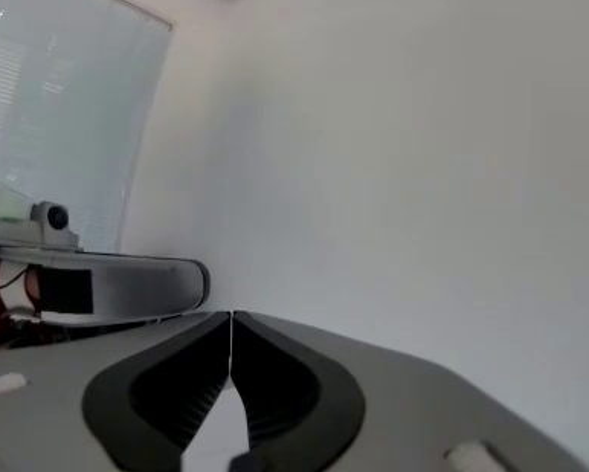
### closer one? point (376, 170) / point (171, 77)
It looks like point (376, 170) is nearer.

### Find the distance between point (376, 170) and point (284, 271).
40.3 centimetres or so.

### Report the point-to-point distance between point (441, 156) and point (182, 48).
It comes to 155.6 centimetres.

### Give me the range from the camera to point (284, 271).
Point (284, 271) sits about 75.2 centimetres away.

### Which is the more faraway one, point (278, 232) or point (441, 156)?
My answer is point (278, 232).

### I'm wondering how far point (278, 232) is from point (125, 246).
~84.7 centimetres

